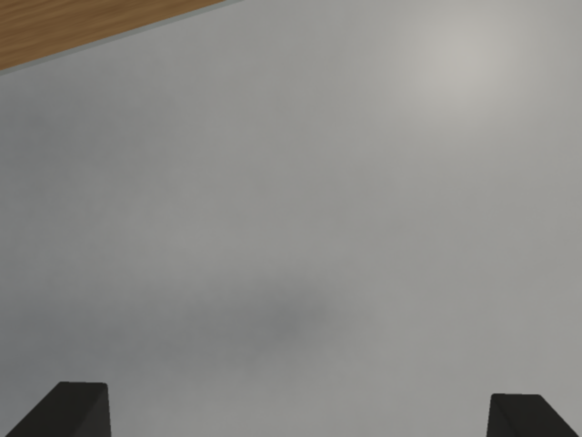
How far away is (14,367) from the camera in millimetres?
203

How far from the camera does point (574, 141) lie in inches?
7.30

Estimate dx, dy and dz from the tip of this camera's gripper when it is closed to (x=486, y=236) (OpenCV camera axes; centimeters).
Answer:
(6.9, -3.3, 8.7)

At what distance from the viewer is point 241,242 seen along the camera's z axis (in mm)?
193

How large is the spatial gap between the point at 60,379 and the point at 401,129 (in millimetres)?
157

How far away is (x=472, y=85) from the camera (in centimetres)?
18.1

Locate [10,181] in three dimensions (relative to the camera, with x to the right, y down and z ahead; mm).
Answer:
(-98, -13, 187)

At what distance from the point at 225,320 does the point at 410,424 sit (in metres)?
0.084

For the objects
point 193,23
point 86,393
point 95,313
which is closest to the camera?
point 86,393

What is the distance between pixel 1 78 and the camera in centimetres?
17.9

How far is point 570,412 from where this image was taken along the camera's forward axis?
8.26 inches

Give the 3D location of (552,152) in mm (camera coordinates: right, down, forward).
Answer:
(91, -23, 186)

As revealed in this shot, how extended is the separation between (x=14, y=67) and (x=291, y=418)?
0.529 feet

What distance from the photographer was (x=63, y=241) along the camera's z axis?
19.2cm

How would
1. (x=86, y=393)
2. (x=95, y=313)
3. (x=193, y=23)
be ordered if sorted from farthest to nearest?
(x=95, y=313)
(x=193, y=23)
(x=86, y=393)

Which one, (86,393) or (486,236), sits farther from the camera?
(486,236)

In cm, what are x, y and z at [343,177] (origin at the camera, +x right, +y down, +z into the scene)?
(1.8, -1.4, 18.7)

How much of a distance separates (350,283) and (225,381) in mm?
62

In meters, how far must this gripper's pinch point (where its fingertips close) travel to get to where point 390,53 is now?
0.123

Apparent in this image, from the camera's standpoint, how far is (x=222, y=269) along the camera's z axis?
0.195m

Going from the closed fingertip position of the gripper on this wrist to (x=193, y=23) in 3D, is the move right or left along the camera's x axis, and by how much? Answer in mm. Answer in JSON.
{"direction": "left", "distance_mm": 33}

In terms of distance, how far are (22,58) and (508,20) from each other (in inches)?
35.87

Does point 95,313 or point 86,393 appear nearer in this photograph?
point 86,393

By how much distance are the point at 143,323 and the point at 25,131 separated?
0.259 feet

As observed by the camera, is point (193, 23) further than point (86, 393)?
Yes

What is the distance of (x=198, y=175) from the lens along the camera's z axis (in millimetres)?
187
